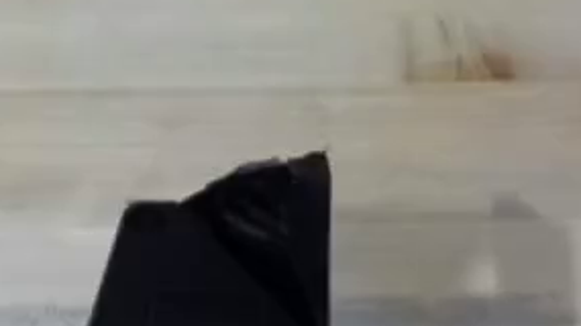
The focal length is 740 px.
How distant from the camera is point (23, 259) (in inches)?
18.76

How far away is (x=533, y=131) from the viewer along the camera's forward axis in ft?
1.544

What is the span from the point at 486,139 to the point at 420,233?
74mm

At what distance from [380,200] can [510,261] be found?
89mm

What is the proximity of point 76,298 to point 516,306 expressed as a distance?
0.272 meters

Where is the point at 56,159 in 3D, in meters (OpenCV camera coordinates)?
(-0.149, -0.003, 0.484)

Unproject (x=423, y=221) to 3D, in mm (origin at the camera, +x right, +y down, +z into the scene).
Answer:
(84, 36, 467)

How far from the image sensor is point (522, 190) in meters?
0.466

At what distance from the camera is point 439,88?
18.79 inches

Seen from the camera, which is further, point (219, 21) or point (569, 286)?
point (219, 21)

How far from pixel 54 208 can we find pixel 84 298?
0.195ft

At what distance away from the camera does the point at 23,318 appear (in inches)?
18.58

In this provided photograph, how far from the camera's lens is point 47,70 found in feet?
1.615

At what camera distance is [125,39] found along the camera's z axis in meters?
0.492

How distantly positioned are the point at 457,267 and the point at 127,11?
0.892 ft

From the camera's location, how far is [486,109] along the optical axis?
47.4cm

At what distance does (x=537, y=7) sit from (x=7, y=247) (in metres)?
0.375

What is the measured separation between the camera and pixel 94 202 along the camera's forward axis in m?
0.479

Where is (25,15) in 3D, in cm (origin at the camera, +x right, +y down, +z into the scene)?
(-17.5, -9.8, 49.8)
